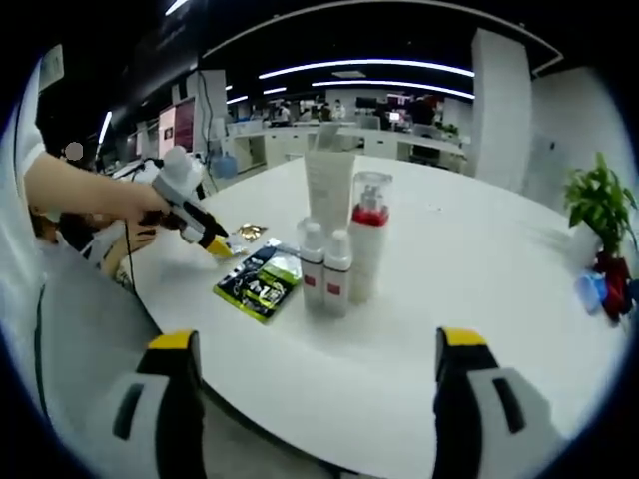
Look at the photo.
Q1. Give an estimate of the distance between the spot at (229,372) and the spot at (405,382).
[A] 11 centimeters
[B] 19 centimeters
A1. B

Q2. Give an estimate of the distance between the spot at (266,94) and the spot at (383,70).
[A] 564 centimeters
[B] 329 centimeters
A2. B

Q3. Give an estimate of the distance between the spot at (368,196) and the spot at (323,91).
[A] 611 centimeters
[B] 1115 centimeters
A3. A

Q4. I need to know which of the spot at (368,196) and the spot at (383,70) is farther from the camera.
[A] the spot at (383,70)
[B] the spot at (368,196)
A4. A

Q5. The spot at (266,94) and the spot at (405,382): which one is nearer to the camera?
[A] the spot at (266,94)
[B] the spot at (405,382)
A5. B

Q6. Is it the spot at (229,372) or the spot at (202,280) that's closer to the camera?
[A] the spot at (202,280)
[B] the spot at (229,372)
A6. B

Q7. How far does the spot at (323,91) lie from the point of view of this shot?
[A] 223 centimeters
[B] 477 centimeters
A7. B

